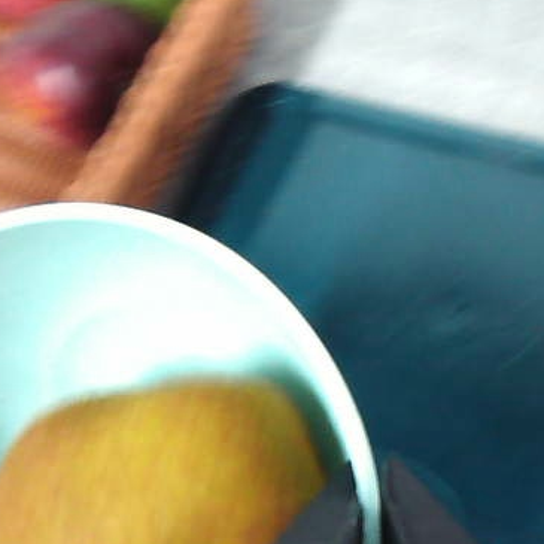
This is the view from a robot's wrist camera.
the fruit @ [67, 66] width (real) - 5 centimetres
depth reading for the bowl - 14 centimetres
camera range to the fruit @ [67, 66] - 27 centimetres
